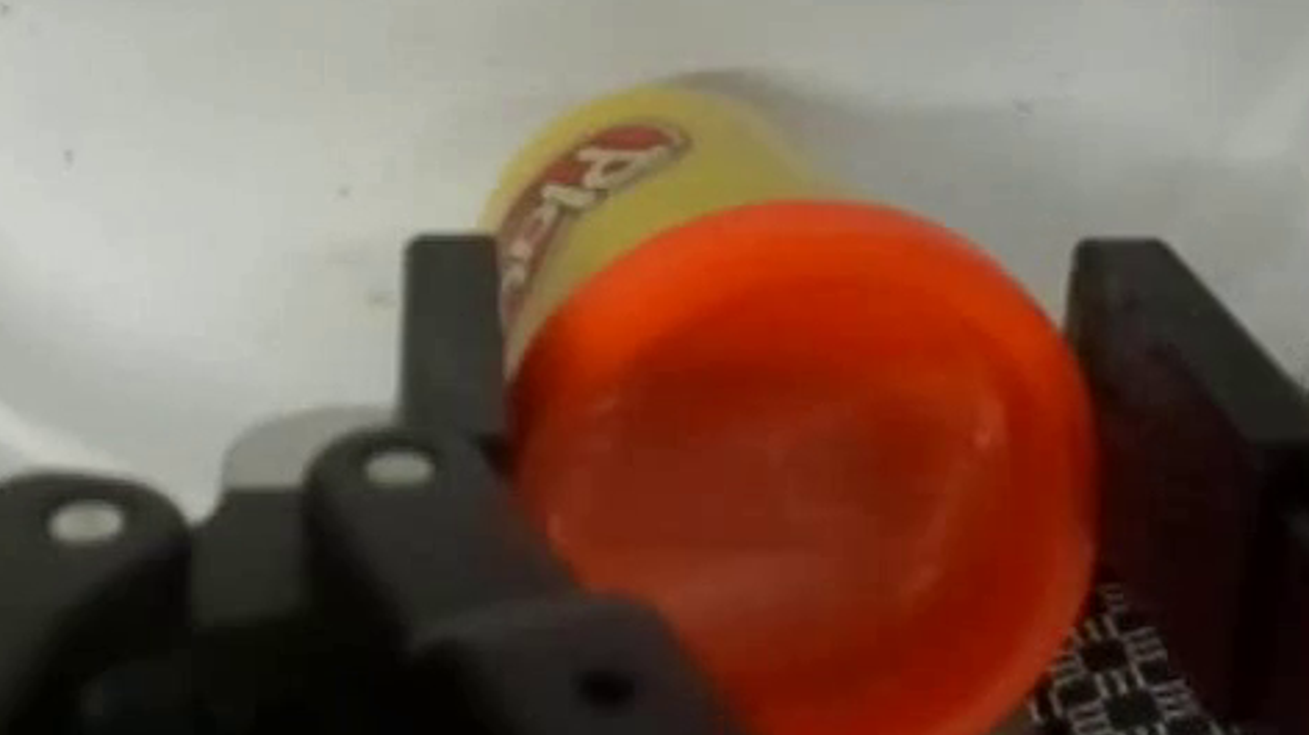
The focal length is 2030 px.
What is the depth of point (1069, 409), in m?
0.159
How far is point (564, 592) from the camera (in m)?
0.109
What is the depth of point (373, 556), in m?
0.115
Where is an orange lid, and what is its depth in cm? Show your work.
Position in the image: (802, 400)
Endpoints: (616, 258), (1049, 665)
Size in pixels = √((1049 - 616)² + (665 - 258)²) = 594 px
Real size ≈ 4.7 cm
Depth = focal length × real size / size in pixels = 2030 × 4.7 / 594 = 16.1 cm
